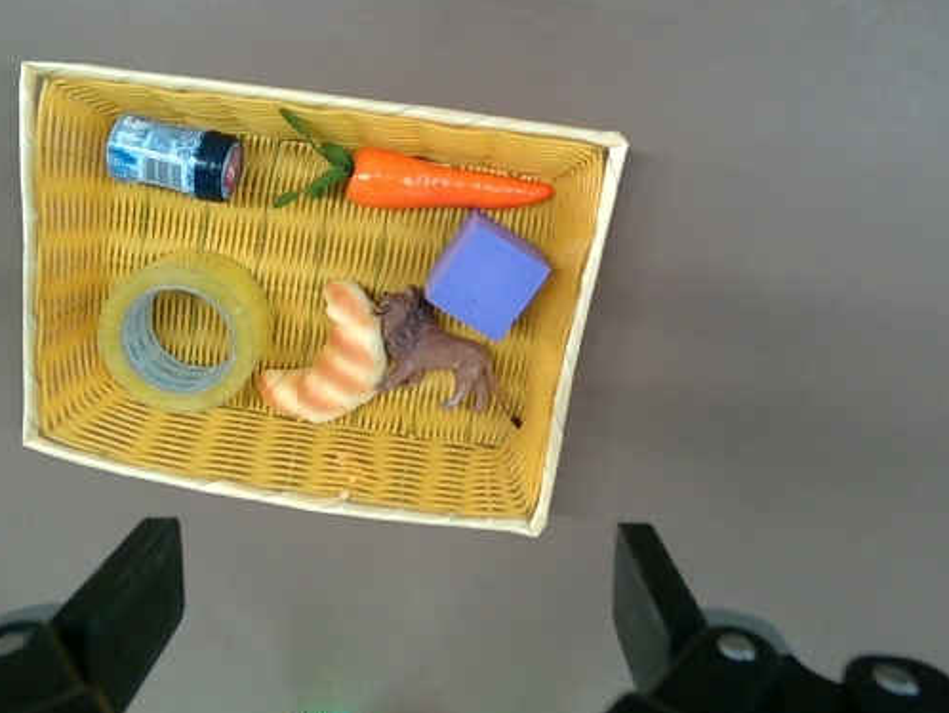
How much is the width of the tape at x=172, y=384?
A: 7.3 cm
B: 12.0 cm
C: 2.7 cm
D: 4.5 cm
B
Tell me if the yellow woven tray at x=408, y=460 would slide into a 91 cm opening without touching the sides.
A: No
B: Yes
B
